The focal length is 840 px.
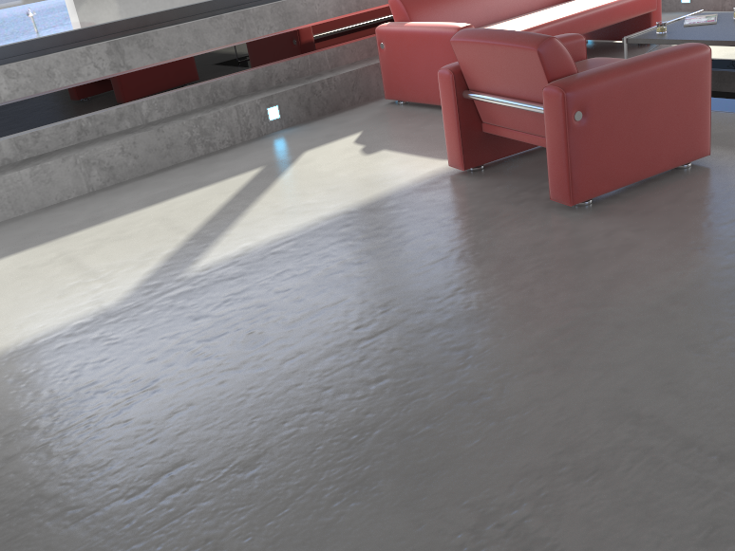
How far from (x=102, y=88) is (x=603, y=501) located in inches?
207

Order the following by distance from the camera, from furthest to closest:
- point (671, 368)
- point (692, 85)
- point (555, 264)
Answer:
point (692, 85) > point (555, 264) > point (671, 368)

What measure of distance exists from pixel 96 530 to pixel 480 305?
1765mm

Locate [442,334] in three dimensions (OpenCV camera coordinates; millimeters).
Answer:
(306, 238, 3404)

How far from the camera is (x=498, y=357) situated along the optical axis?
318 cm

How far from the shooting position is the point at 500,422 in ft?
9.15

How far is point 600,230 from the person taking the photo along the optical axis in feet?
13.5

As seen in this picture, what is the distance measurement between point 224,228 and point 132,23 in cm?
245

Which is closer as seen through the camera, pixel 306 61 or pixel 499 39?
pixel 499 39

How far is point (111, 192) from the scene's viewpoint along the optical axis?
6097 millimetres

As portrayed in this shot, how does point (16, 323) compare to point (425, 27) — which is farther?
point (425, 27)

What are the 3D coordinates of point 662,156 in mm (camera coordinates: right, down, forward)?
(1592, -646, 4529)

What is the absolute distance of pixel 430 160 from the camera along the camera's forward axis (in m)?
5.60

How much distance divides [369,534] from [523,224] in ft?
7.62

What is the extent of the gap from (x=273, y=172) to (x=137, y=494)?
3505mm

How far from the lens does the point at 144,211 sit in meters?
5.57

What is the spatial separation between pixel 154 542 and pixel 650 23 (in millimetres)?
6922

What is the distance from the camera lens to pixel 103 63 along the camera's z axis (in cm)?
636

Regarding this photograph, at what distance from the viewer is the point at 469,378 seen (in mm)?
3065

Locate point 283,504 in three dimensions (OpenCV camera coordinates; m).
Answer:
(-0.26, 0.70, 2.58)

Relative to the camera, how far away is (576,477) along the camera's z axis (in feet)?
8.14

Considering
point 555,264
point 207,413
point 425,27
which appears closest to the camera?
point 207,413

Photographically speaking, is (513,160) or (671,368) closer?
(671,368)
